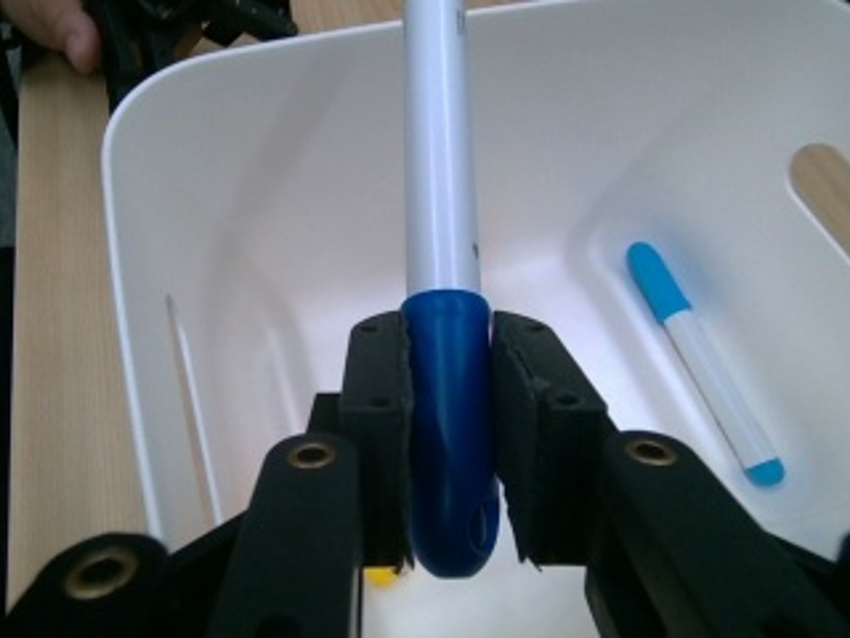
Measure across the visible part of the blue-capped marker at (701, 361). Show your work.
Actual size ≈ 13.0 cm
Endpoints: (635, 246), (772, 483)
Size in the image = sqrt((772 - 635)^2 + (483 - 246)^2) = 274 px
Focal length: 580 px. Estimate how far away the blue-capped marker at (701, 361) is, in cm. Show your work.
Distance = focal length * actual size / size in the image = 580 * 13.0 / 274 = 27.5 cm
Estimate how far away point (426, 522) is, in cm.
8.7
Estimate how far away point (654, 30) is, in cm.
21.3
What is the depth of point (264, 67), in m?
0.17
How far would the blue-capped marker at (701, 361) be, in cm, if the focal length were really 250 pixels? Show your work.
Distance = focal length * actual size / size in the image = 250 * 13.0 / 274 = 11.9 cm
